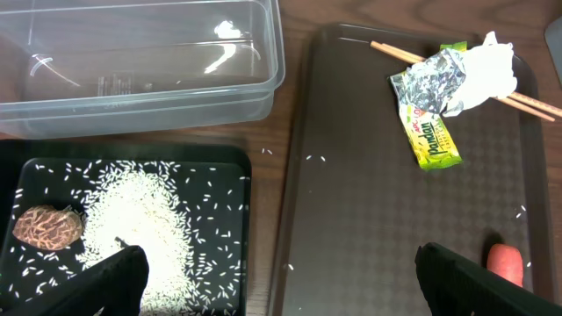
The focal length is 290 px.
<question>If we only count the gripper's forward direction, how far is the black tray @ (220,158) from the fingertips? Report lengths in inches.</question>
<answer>9 inches.</answer>
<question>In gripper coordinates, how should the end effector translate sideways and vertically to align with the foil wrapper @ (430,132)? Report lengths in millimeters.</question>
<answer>178 millimeters to the right and 49 millimeters down.</answer>
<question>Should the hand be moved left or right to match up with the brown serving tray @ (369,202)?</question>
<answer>Right.</answer>
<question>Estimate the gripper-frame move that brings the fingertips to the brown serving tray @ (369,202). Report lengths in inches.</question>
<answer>4 inches to the right, 5 inches down and 8 inches forward.</answer>
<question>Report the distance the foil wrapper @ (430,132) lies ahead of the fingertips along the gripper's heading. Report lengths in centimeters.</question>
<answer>25 centimeters.</answer>
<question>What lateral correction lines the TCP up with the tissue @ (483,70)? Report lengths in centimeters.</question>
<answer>24 centimeters to the right.</answer>
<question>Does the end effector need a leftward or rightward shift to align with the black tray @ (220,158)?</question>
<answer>Left.</answer>
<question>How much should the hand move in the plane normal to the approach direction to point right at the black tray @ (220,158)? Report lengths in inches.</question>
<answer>3 inches to the left and 3 inches down.</answer>
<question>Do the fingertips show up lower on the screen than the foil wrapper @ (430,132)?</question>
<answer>Yes.</answer>
